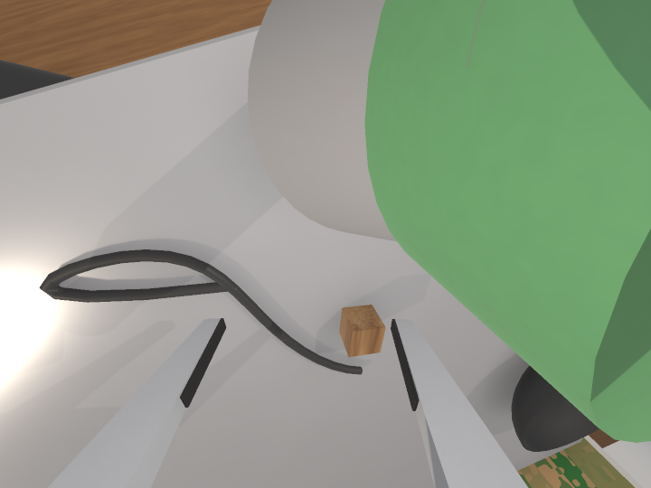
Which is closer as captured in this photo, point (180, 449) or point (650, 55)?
point (650, 55)

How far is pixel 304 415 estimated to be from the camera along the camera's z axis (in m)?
0.25

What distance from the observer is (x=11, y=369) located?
0.514 ft

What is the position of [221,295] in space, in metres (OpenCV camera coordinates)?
(-0.072, 0.035, 0.167)

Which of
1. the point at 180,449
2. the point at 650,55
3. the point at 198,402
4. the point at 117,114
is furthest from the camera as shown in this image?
the point at 180,449

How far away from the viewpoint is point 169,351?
178 millimetres

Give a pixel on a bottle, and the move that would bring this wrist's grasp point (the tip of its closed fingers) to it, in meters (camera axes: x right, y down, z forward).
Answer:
[484,165], offset (0.013, -0.040, -0.108)

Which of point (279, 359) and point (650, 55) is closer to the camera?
point (650, 55)

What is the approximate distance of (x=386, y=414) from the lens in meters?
0.28

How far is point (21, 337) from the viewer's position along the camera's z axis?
149 millimetres

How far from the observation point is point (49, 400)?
173 mm

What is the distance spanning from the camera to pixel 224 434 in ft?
0.77

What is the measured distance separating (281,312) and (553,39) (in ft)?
0.63

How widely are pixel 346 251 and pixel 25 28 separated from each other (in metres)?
0.89

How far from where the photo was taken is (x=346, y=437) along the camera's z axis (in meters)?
0.29

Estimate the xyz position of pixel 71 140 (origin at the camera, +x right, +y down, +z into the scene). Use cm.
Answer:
(-11.9, -4.8, 11.4)

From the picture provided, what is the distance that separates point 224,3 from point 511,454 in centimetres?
112.6

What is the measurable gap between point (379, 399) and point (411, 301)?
13.5 centimetres

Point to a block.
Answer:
(361, 330)
